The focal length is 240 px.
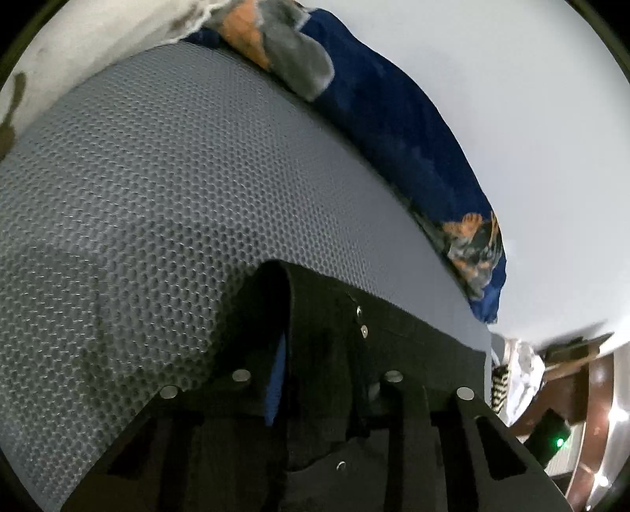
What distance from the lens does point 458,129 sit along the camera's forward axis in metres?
0.27

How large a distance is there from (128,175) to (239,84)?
132 mm

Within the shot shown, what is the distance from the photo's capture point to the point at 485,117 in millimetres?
239

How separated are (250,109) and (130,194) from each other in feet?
0.40

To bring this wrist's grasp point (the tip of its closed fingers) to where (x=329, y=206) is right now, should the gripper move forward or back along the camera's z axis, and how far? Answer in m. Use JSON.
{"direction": "forward", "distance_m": 0.068}

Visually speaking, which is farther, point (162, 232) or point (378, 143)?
point (378, 143)

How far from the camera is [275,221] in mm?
154

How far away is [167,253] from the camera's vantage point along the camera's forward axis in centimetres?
10.1

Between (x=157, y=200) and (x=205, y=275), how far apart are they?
0.156 feet

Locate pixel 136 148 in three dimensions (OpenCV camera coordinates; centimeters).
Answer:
(-9.9, -6.5, 9.5)

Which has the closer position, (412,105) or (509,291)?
(412,105)

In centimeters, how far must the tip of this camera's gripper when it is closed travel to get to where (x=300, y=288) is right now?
2.5

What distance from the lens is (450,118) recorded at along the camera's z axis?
0.857 ft

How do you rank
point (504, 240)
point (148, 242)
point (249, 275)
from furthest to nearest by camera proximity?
point (504, 240) > point (249, 275) > point (148, 242)

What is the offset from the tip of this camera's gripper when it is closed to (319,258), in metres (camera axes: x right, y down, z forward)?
(0.003, -0.040, 0.045)

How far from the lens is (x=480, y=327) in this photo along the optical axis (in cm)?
59.2

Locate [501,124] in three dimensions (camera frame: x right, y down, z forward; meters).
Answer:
(0.278, -0.212, 0.236)

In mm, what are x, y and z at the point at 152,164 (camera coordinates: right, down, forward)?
(-89, -55, 101)

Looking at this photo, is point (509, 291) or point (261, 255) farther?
point (509, 291)

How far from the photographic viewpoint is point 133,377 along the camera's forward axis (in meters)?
0.07

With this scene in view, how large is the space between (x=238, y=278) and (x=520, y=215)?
53.6 centimetres

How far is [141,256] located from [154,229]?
1.5 cm

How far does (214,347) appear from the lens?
0.11m

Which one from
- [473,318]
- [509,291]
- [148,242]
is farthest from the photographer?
[509,291]

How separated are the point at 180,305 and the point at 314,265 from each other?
9.5 centimetres

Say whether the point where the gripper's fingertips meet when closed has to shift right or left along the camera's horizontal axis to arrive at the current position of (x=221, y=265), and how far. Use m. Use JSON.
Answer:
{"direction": "left", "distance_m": 0.049}

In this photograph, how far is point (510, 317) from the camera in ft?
2.54
